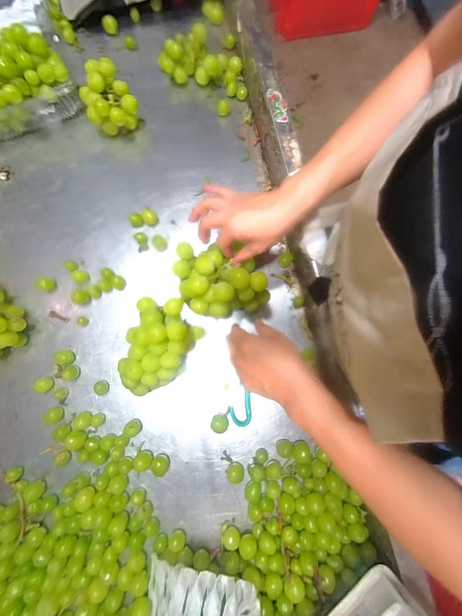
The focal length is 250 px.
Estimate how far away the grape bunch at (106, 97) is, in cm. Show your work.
Opposite edges: (86, 61), (132, 132)
Actual size ≈ 15.8 cm
Size in the image = √((132 - 86)² + (132 - 61)²) = 85 px
Depth = focal length × actual size / size in the image = 250 × 15.8 / 85 = 46.5 cm
